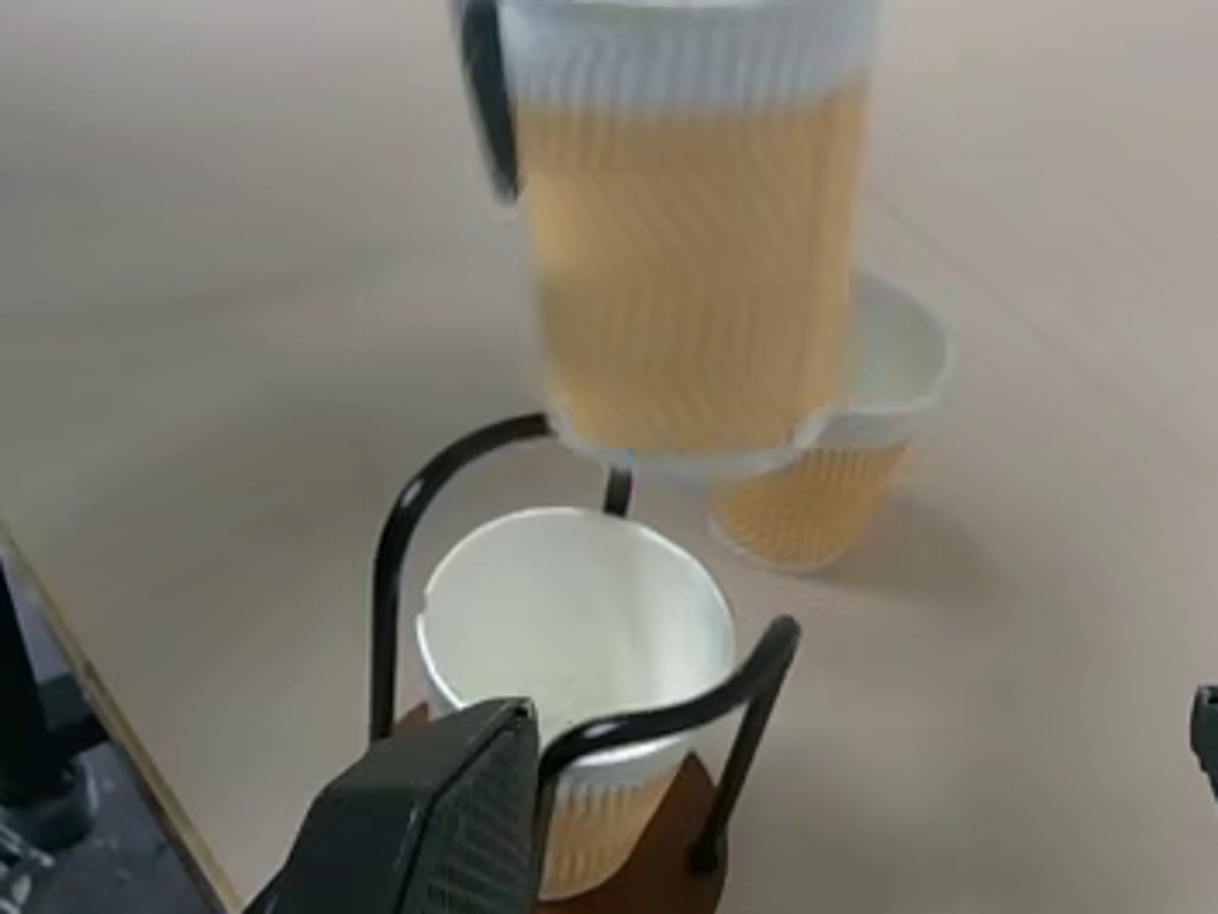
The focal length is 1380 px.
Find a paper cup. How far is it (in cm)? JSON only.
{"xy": [688, 91], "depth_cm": 21.4}
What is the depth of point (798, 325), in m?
0.250
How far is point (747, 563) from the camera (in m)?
0.456
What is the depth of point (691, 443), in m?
0.257
